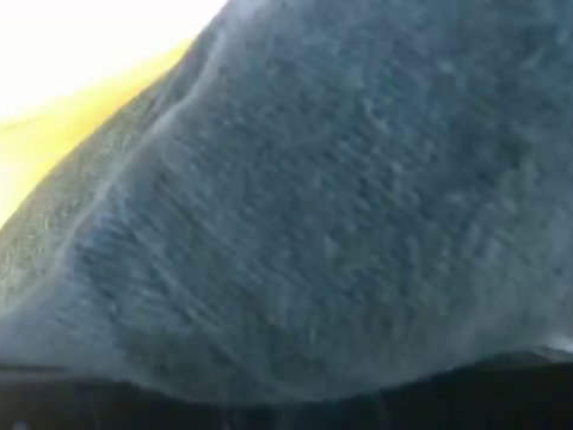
[INFO] sensor-to-point at (12, 153) distance: 10.7 cm
[INFO] depth of the point at (78, 44): 10.2 cm
[INFO] distance from camera to the point at (41, 54): 10.2 cm
[INFO] est. distance the point at (47, 151) to the point at (41, 54): 2.6 cm
[INFO] the point at (12, 153)–the point at (156, 57) distance: 4.9 cm
[INFO] the point at (78, 44) to the point at (105, 83) straight line: 1.1 cm
[INFO] the point at (47, 151) distance from lens: 10.6 cm
